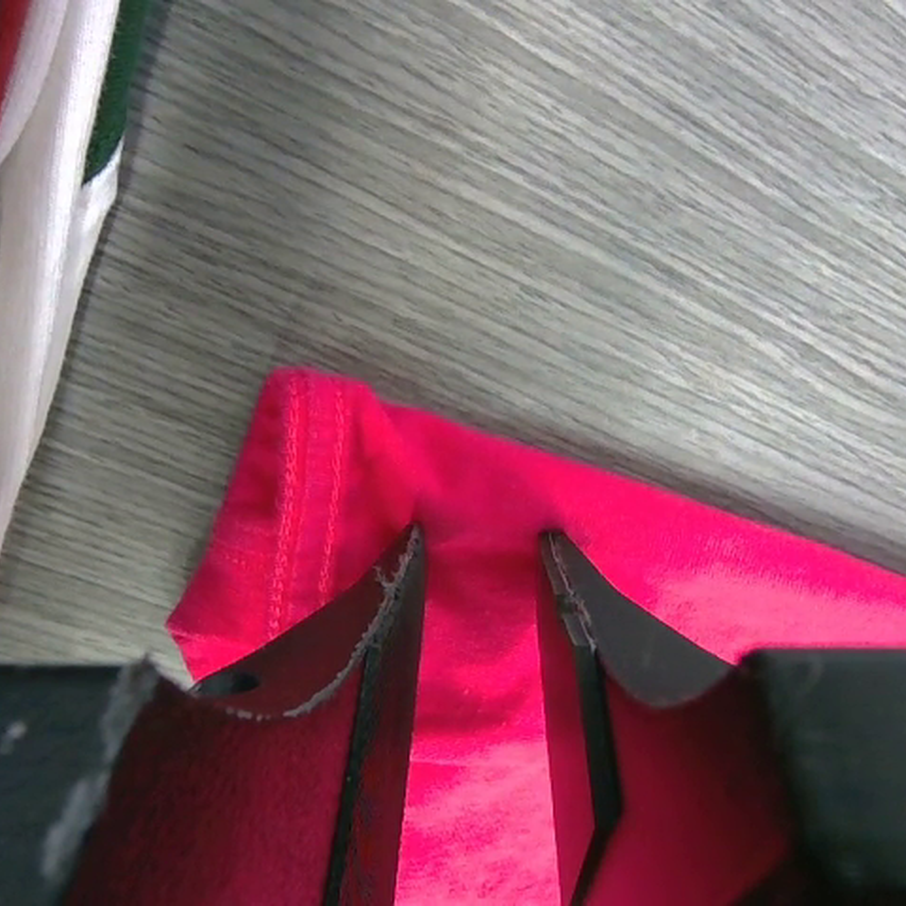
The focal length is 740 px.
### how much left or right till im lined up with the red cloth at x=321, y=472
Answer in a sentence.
Laterally, the red cloth at x=321, y=472 lies away from the gripper tips by 31 millimetres to the left.

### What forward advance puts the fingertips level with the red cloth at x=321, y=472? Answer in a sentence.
Projected onto the approach axis, the distance from the fingertips to the red cloth at x=321, y=472 comes to 6 millimetres.

